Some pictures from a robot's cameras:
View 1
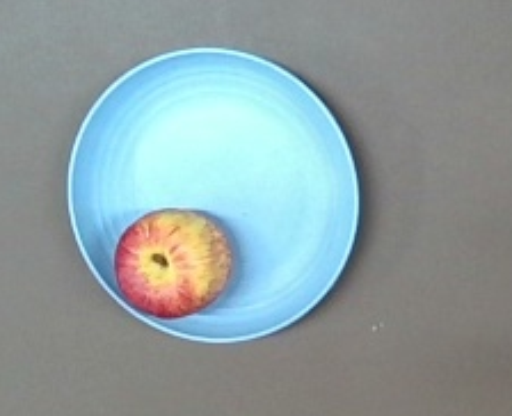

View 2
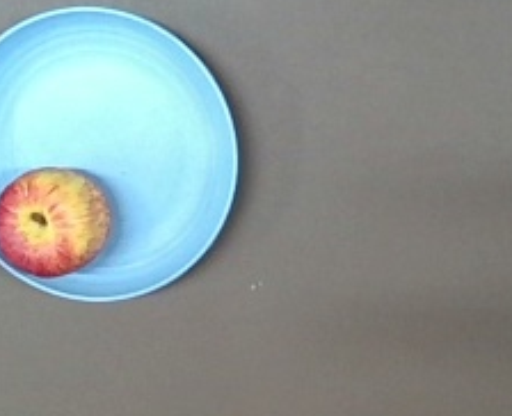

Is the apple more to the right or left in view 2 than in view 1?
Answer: Left
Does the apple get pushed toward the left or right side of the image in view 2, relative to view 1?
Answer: Left
